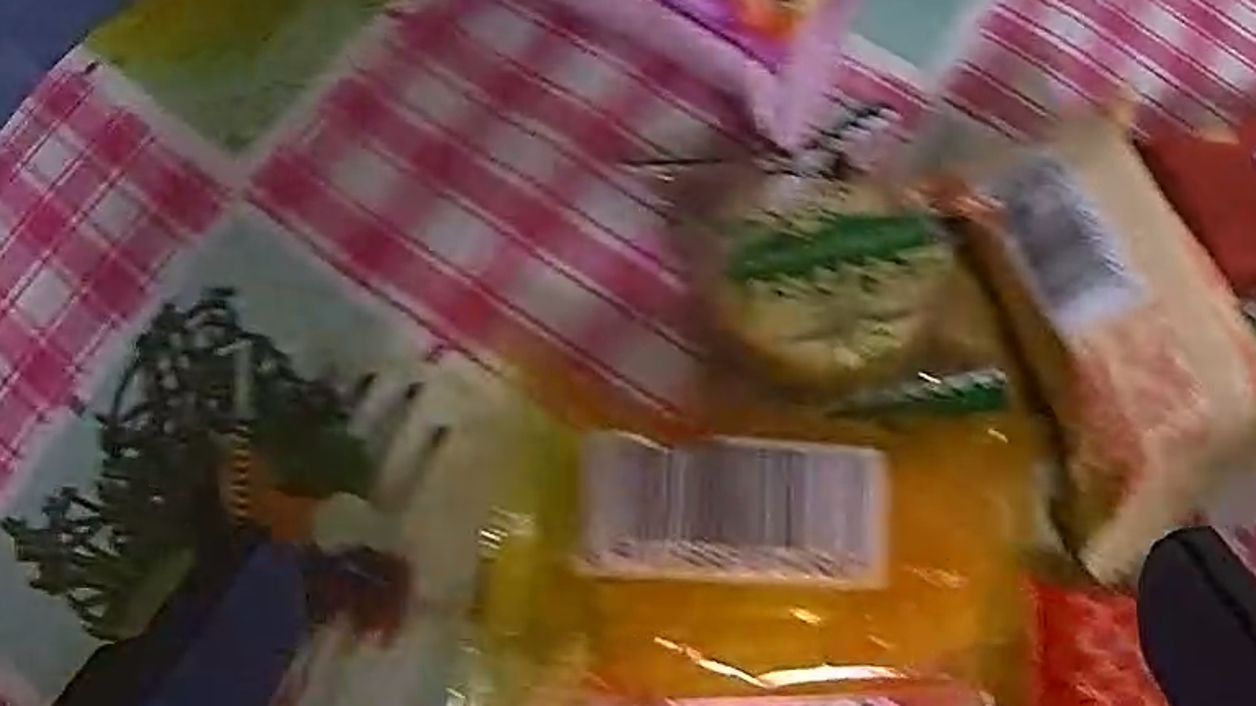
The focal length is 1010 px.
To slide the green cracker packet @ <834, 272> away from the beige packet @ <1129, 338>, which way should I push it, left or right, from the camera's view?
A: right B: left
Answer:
B
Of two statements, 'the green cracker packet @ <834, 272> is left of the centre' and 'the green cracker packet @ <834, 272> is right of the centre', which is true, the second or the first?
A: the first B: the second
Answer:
B
